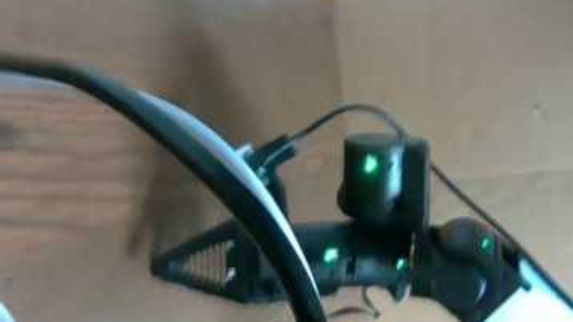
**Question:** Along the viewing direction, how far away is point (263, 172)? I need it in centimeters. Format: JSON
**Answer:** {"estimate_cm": 41.6}

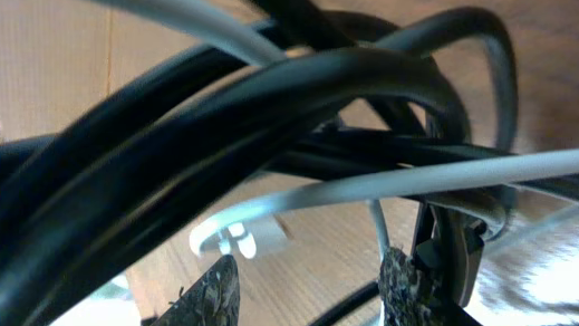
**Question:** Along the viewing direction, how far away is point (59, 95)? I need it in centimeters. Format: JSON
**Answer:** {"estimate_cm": 66.8}

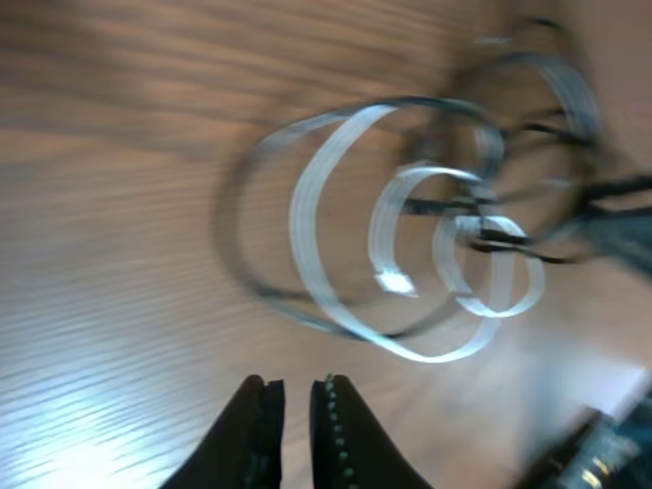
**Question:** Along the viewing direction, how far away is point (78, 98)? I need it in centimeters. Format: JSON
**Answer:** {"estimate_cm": 17.1}

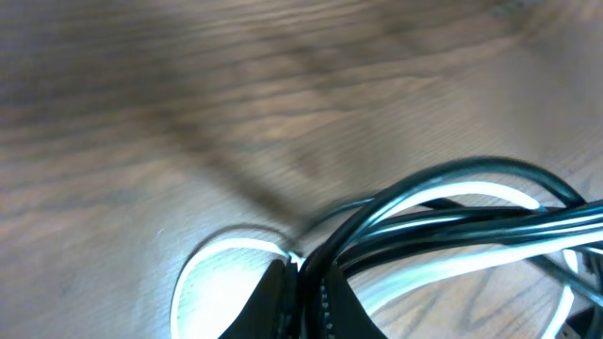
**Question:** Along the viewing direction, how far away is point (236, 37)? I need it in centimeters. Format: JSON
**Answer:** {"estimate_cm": 21.4}

